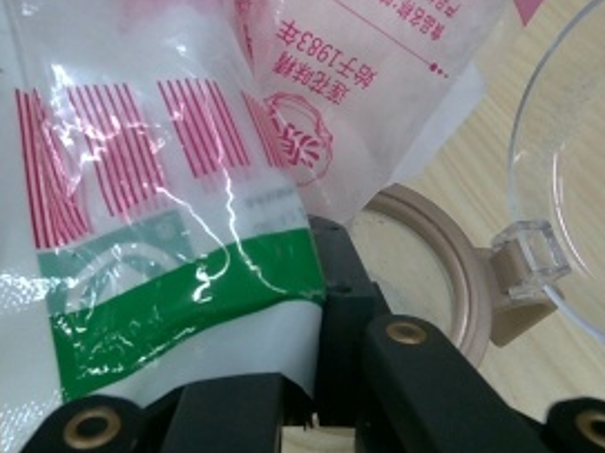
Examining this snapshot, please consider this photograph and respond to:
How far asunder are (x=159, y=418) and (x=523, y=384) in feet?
0.673

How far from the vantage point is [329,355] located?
8.3 centimetres

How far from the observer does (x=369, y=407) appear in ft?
0.254

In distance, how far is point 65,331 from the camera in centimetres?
7.7

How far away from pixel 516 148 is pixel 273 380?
0.104 m

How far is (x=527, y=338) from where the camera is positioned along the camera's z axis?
0.237 metres

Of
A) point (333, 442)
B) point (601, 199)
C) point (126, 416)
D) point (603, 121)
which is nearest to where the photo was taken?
point (126, 416)

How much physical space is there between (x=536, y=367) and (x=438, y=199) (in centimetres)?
9.4

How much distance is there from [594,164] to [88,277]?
11.40 inches

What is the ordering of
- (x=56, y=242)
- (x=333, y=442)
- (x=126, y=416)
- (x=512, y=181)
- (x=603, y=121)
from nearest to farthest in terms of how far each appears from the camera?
(x=126, y=416) → (x=56, y=242) → (x=512, y=181) → (x=333, y=442) → (x=603, y=121)

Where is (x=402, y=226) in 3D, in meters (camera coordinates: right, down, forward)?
(0.032, 0.000, 0.161)

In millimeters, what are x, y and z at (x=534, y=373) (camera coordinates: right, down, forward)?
(104, 66, 229)

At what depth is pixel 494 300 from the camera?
150 mm

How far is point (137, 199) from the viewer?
0.268 feet

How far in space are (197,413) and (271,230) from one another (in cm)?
3.4

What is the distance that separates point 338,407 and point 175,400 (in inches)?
1.14

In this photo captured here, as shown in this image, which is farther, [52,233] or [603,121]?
[603,121]

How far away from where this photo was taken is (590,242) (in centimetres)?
26.2

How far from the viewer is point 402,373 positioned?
0.224 ft

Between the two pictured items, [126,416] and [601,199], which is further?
[601,199]

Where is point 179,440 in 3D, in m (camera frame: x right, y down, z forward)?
(-0.015, 0.025, 0.056)

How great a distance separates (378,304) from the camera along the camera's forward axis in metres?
0.088

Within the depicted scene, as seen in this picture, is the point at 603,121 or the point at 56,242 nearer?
the point at 56,242
